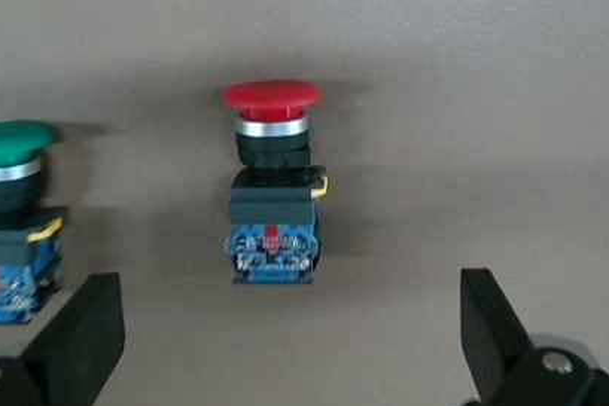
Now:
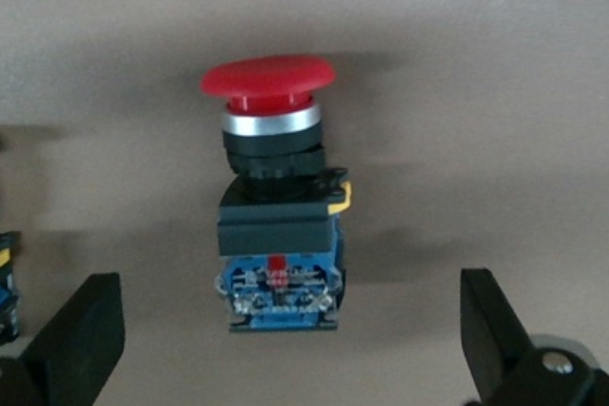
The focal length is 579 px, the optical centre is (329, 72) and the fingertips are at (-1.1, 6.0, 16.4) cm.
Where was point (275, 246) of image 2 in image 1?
[271, 218]
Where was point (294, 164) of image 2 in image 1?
[288, 159]
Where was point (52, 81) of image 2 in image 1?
[102, 90]
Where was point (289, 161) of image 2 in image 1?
[284, 156]
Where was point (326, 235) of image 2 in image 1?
[308, 212]
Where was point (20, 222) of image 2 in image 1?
[69, 198]
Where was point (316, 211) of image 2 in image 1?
[302, 194]
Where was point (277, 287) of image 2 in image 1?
[270, 250]
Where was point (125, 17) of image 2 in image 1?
[161, 45]
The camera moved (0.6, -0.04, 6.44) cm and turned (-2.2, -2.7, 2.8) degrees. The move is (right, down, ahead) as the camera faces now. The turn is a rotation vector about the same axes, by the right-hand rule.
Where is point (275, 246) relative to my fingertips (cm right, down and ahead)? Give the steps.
Same point in image 1: (271, 218)
Lens distortion: small
With the camera's turn undone = (271, 218) rotated by (2.2, 2.7, -2.8) degrees = (305, 196)
Parallax in y = 196 - 246 = -50 px
Pixels from centre = 196 - 72 = 124 px
Depth = (focal length * move down - pixels from centre * move ahead) / parallax = (579 * (-0.04) - 124 * 6.44) / (-50) = (-23.16 - 798.56) / (-50) = -821.72 / (-50) = 16.4 cm
Right of the camera = (x - centre x) * depth / focal length = (275 - 329) * 16.4 / 579 = -1.5 cm
Down from the camera = (y - centre y) * depth / focal length = (246 - 72) * 16.4 / 579 = 4.9 cm
From the fingertips = (right, down, depth) - fingertips = (-1.5, 4.9, 16.4) - (-1.1, 6.0, 16.4) = (-0.4, -1.1, 0.0) cm
Would closing now pinch that exact spot? maybe
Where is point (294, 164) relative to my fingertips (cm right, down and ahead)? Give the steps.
Same point in image 1: (288, 159)
Lens distortion: small
With the camera's turn undone = (288, 159) rotated by (2.2, 2.7, -2.8) degrees = (319, 137)
Parallax in y = 137 - 164 = -27 px
Pixels from centre = 137 - 72 = 65 px
Depth = (focal length * move down - pixels from centre * move ahead) / parallax = (579 * (-0.04) - 65 * 6.44) / (-27) = (-23.16 - 418.6) / (-27) = -441.76 / (-27) = 16.4 cm
Right of the camera = (x - centre x) * depth / focal length = (294 - 329) * 16.4 / 579 = -1.0 cm
Down from the camera = (y - centre y) * depth / focal length = (164 - 72) * 16.4 / 579 = 2.6 cm
From the fingertips = (right, down, depth) - fingertips = (-1.0, 2.6, 16.4) - (-1.1, 6.0, 16.4) = (0.1, -3.4, 0.0) cm
Would closing now pinch that exact spot? no
